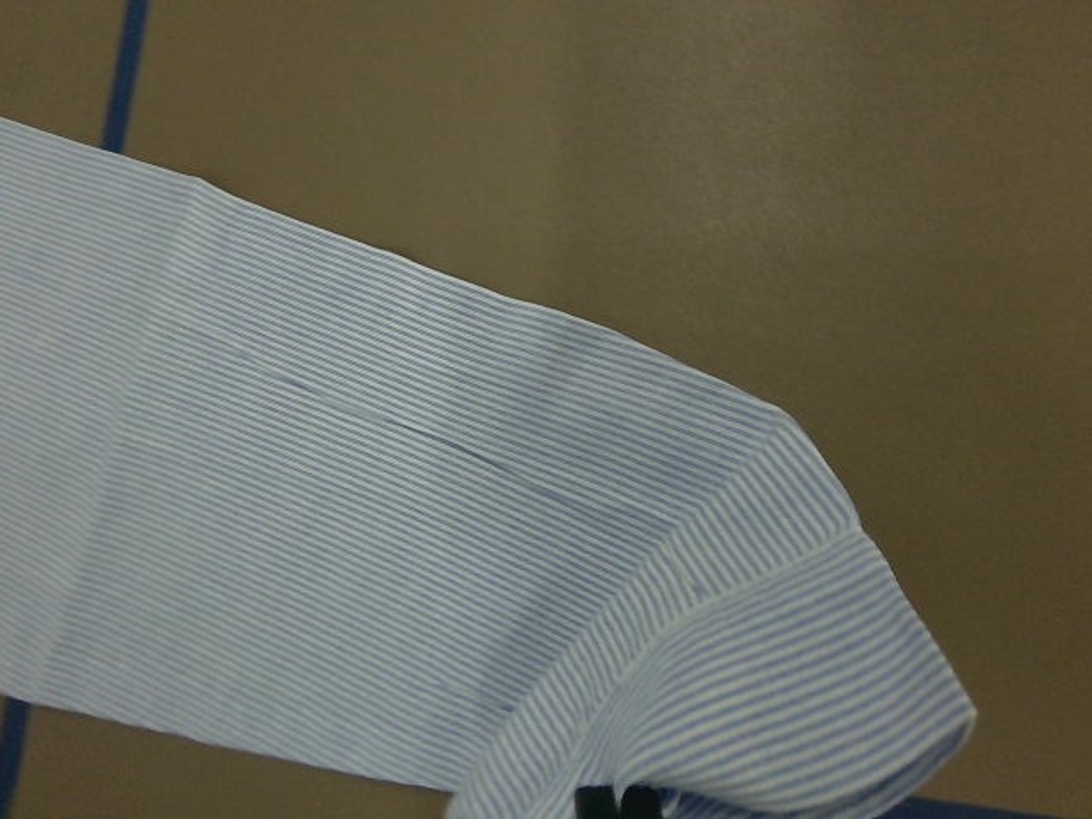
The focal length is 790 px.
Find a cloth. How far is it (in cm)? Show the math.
Pixel: (350, 511)
Edges: (377, 777), (523, 302)
Apparent size = sqrt((523 - 377)^2 + (777 - 302)^2) = 497 px
Real size: about 14.6 cm
Depth = focal length * real size / apparent size = 790 * 14.6 / 497 = 23.2 cm
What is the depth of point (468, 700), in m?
0.228
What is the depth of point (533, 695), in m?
0.179
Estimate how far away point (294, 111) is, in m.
0.261
